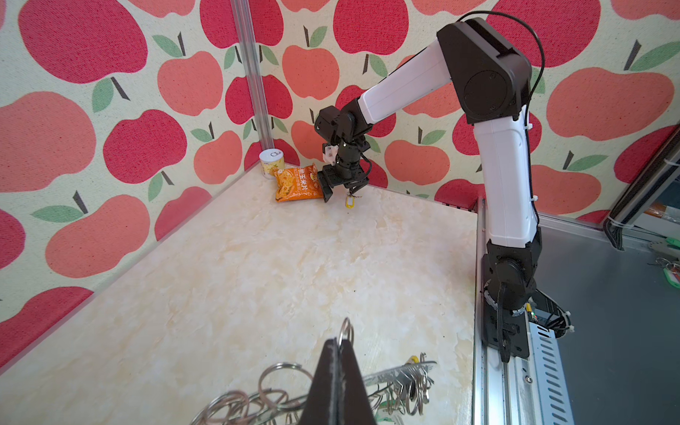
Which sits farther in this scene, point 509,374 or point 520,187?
point 509,374

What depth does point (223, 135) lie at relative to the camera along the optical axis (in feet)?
2.48

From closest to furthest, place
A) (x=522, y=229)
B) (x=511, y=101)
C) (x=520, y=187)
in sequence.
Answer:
(x=511, y=101)
(x=520, y=187)
(x=522, y=229)

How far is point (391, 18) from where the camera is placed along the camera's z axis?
568 mm

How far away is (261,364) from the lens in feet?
1.37

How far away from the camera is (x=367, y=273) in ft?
1.79

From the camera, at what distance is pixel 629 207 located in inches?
22.80

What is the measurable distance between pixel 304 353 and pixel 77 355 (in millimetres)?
390

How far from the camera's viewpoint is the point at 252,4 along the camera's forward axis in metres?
0.68

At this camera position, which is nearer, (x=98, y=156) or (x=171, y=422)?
(x=171, y=422)

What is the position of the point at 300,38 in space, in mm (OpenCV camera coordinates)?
(-109, -446, 678)

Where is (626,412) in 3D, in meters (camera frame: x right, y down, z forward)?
(0.414, 0.270, 0.374)

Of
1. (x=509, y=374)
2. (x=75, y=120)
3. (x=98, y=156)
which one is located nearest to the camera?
(x=509, y=374)

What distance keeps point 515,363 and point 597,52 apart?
0.55 metres

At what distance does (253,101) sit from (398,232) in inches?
24.44

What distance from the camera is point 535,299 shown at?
0.50 meters

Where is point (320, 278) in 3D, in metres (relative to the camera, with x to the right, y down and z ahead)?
(-0.041, 0.132, 0.535)

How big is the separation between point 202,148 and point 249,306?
456 mm

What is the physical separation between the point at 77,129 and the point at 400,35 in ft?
2.25

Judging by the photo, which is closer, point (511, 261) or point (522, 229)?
point (522, 229)

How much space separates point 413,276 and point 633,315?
397 mm

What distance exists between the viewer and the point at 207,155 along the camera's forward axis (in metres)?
0.72

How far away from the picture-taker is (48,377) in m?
0.40
